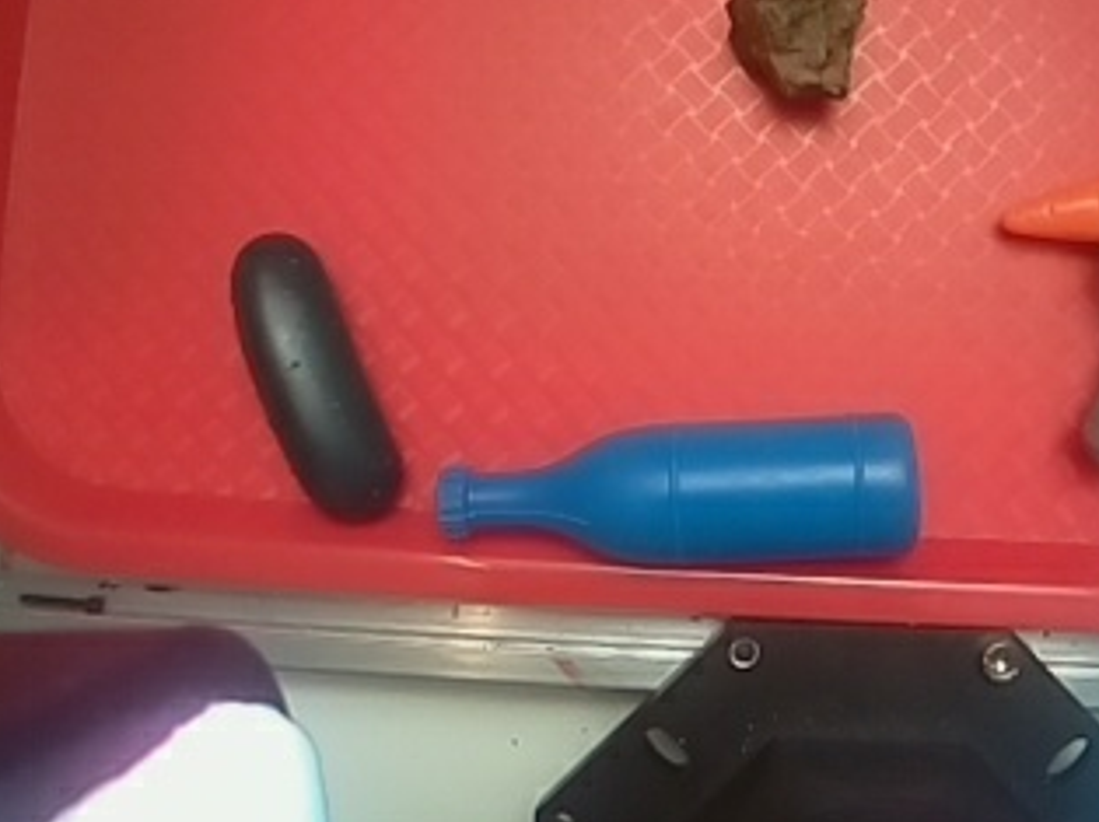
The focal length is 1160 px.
- Shifting the blue bottle at (x=684, y=491) which way, left or right in the camera view, would widen the horizontal gap between it and the plastic pickle?
= right
- Pushing the plastic pickle away from the blue bottle at (x=684, y=491): left or right, camera view?
= left
